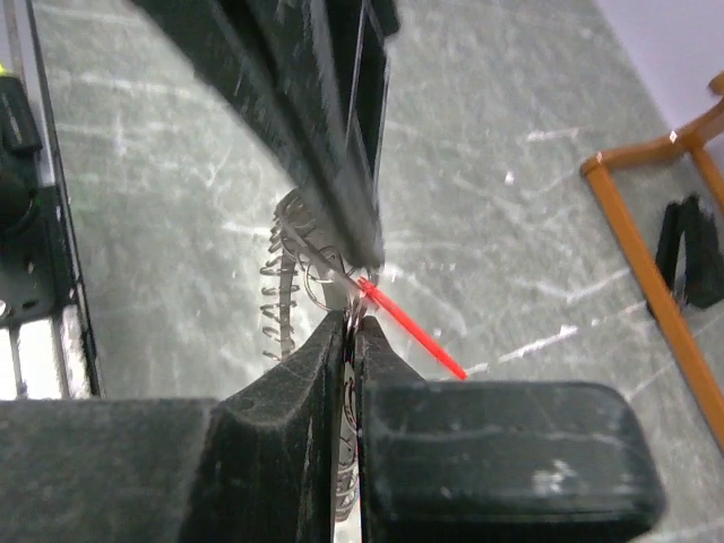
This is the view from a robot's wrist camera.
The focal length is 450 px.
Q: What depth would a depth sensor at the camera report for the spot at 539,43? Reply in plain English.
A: About 58.9cm.
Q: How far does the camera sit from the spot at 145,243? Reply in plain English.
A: Roughly 38.9cm.
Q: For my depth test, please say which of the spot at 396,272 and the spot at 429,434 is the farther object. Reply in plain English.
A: It's the spot at 396,272.
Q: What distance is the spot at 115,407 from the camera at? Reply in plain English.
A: Roughly 3.6cm from the viewpoint.
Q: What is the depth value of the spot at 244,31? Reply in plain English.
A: It's roughly 10.6cm from the lens.
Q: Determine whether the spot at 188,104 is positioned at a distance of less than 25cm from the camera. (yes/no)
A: no
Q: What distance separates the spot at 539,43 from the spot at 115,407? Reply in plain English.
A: It's about 68.1cm.
